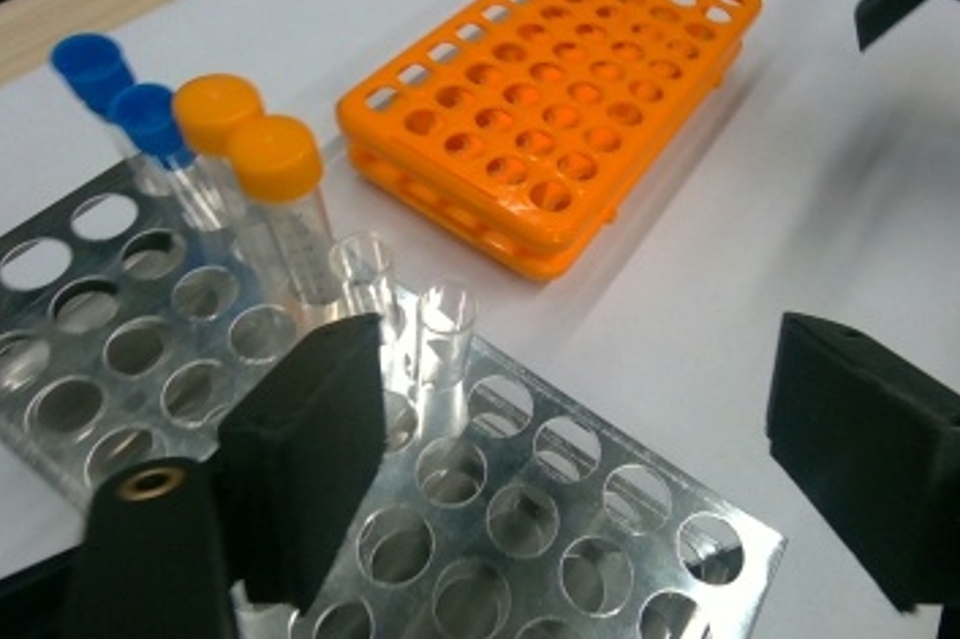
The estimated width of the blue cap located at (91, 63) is 0.7 in.
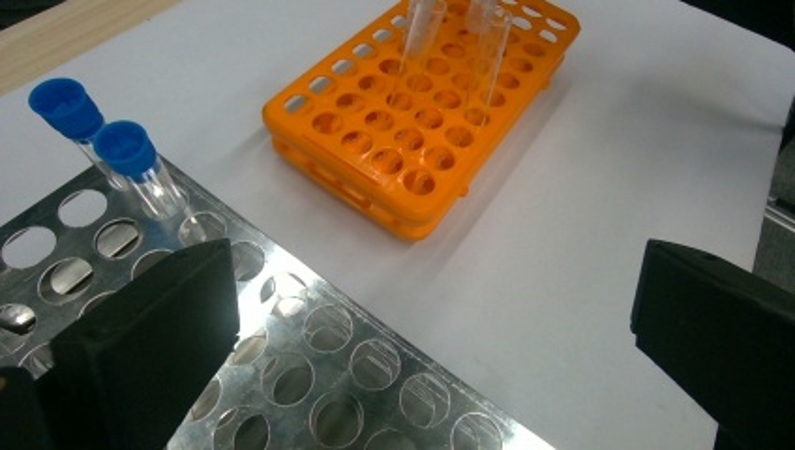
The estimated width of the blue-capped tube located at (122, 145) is 0.6 in.
